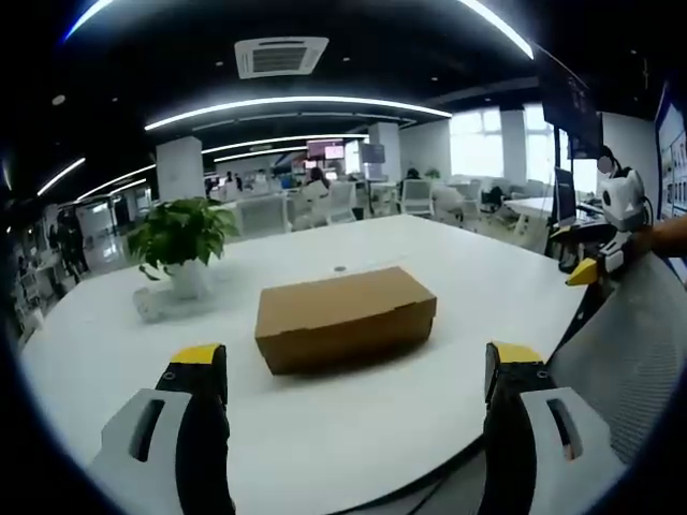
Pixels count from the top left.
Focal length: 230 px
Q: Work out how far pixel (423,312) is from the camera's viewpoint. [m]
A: I'd estimate 0.360 m.
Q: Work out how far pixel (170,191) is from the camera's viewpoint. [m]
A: It's roughly 3.907 m from the lens.
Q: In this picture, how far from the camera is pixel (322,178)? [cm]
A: Around 295.4 cm.
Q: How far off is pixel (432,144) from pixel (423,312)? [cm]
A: roughly 682.2 cm
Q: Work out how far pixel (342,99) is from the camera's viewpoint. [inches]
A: Approximately 159.7 in.
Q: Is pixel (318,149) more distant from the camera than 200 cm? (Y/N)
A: Y
